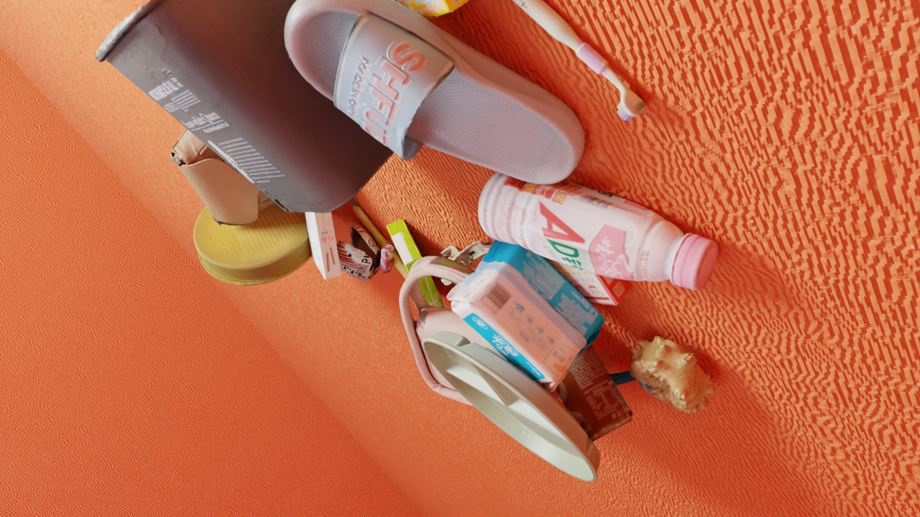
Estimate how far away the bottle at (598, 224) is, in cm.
54.4
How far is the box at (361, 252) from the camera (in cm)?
100.5
